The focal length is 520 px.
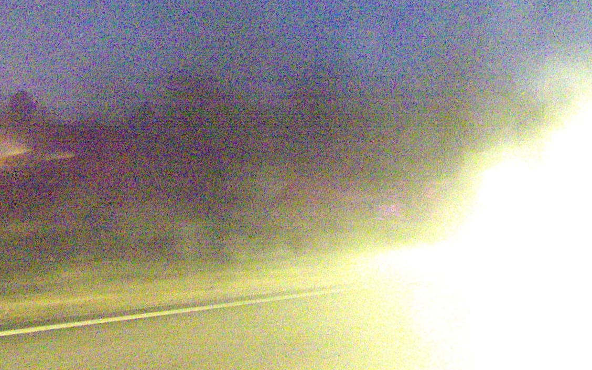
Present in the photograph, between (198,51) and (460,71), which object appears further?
(460,71)

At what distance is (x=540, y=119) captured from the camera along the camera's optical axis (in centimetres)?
1930

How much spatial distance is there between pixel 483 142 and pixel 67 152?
12.0 m

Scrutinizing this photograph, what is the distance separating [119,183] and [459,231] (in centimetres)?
840

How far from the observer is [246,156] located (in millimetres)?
10777

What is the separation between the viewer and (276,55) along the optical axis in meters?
11.3

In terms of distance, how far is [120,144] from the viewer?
9.58 m

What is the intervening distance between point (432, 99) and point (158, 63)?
26.3 feet

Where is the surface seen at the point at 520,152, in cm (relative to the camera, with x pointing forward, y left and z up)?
(1722, -695, 97)

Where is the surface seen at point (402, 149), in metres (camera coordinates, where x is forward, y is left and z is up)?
(13.95, -2.75, 0.90)

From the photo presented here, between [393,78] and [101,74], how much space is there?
7828 mm

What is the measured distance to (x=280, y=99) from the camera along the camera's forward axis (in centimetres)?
1182

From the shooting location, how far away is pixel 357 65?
12.9 metres

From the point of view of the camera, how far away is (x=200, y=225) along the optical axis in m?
9.71

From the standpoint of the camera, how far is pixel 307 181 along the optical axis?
12007mm

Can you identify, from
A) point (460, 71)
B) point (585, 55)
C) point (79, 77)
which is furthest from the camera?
point (585, 55)

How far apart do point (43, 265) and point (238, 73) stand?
5.59 meters

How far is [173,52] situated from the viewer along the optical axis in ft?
32.1

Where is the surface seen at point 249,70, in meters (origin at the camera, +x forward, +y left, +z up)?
(11.01, 1.00, 2.37)

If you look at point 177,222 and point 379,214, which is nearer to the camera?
point 177,222

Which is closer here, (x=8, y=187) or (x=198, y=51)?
(x=8, y=187)

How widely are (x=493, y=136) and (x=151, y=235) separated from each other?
11425 mm

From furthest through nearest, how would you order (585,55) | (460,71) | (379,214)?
1. (585,55)
2. (460,71)
3. (379,214)
